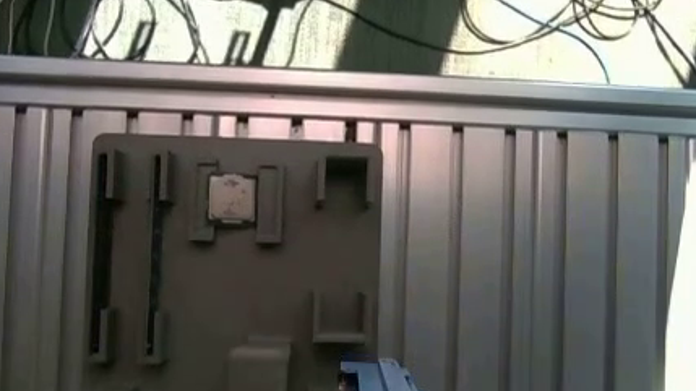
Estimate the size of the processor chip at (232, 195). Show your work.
Actual span: about 3.5 cm
Opposite edges: (232, 174), (232, 224)
Span in the image = 224 - 174 = 50 px
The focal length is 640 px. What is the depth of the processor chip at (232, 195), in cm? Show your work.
Depth = focal length * actual span / span in the image = 640 * 3.5 / 50 = 44.8 cm
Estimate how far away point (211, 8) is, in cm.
132.0
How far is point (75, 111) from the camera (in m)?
0.466
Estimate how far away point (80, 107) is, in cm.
46.5
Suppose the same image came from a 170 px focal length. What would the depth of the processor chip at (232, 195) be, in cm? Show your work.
Depth = focal length * actual span / span in the image = 170 * 3.5 / 50 = 11.9 cm
